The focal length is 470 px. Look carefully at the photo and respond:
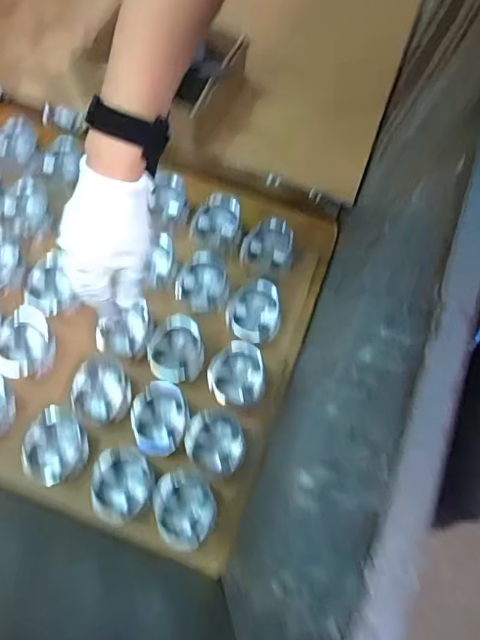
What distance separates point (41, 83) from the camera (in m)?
0.688

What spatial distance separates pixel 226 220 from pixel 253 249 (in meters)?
0.059

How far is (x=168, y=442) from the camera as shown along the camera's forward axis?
0.574 m

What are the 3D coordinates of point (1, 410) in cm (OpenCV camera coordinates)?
(-30.0, 11.4, 57.2)

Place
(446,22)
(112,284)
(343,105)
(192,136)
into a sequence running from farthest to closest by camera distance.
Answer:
(343,105), (192,136), (446,22), (112,284)

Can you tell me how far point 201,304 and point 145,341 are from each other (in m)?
0.090

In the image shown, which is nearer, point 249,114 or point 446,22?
point 446,22

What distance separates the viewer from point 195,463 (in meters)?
0.584

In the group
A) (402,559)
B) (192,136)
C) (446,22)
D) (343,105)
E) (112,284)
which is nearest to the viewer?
(402,559)

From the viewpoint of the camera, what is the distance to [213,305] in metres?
0.644

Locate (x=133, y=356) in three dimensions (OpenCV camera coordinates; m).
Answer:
(-0.143, 0.048, 0.619)

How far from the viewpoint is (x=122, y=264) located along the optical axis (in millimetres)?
402

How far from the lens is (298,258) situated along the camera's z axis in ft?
2.235

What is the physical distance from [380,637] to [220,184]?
2.002 feet

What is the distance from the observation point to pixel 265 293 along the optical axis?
640mm

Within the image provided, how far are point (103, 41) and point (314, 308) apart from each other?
0.449 metres

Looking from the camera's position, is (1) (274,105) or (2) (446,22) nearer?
(2) (446,22)

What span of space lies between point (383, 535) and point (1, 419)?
50.0 centimetres

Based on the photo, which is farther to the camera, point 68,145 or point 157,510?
point 68,145

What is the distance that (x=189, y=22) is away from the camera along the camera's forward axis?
317mm

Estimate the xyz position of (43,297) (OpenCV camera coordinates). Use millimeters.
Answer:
(-264, -30, 612)

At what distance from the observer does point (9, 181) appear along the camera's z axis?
2.204 ft

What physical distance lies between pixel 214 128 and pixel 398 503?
1.918ft
